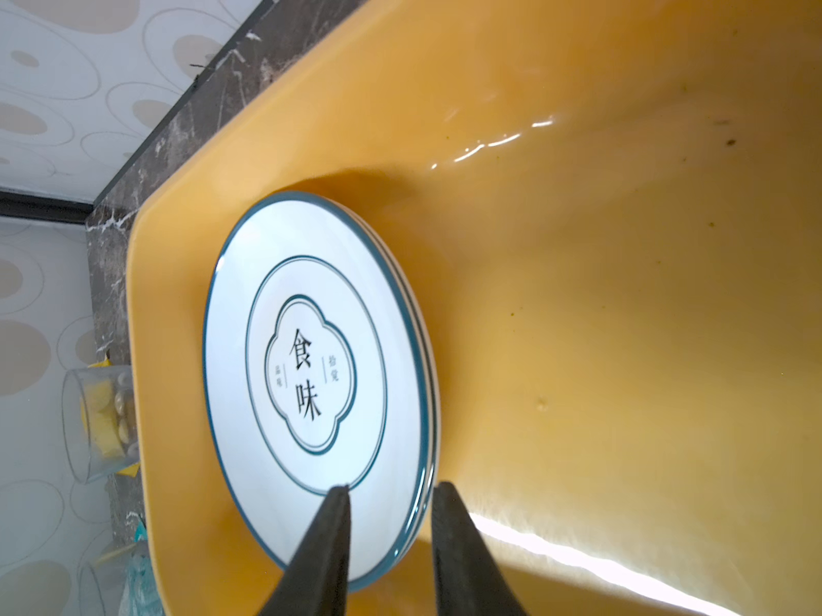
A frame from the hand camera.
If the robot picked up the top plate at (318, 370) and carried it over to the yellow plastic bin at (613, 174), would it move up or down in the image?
Up.
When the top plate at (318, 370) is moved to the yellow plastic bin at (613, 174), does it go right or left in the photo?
Right.
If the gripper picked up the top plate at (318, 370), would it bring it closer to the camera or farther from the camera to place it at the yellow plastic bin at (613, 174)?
Closer.
